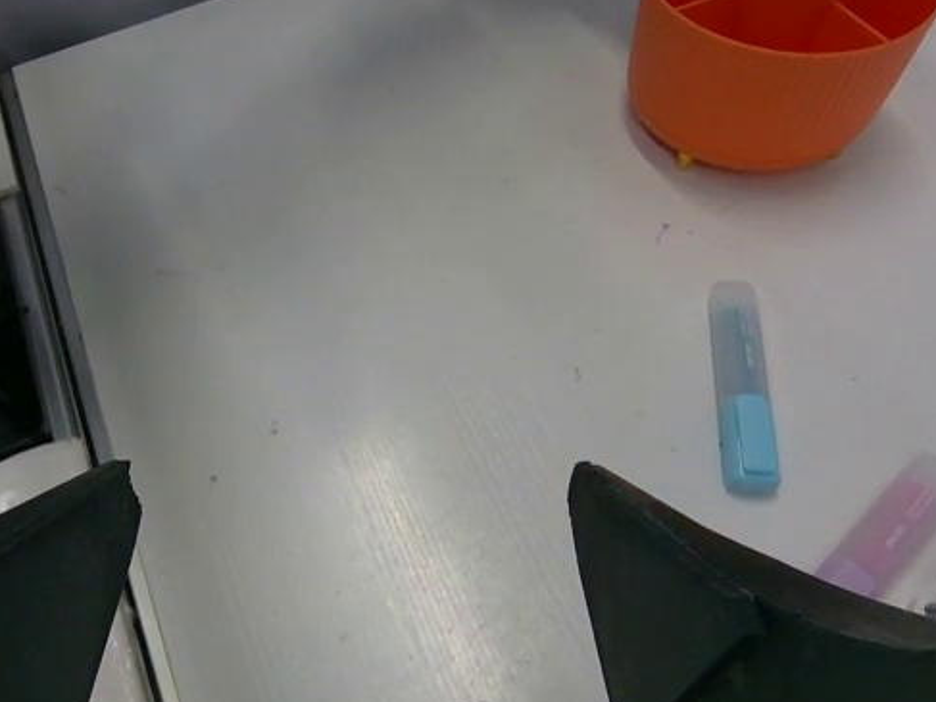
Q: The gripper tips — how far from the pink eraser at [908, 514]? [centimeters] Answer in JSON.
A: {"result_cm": 30.5}
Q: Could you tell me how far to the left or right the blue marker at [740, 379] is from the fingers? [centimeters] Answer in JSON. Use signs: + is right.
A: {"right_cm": 18.3}
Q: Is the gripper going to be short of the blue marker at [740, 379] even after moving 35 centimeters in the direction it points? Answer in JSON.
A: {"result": false}
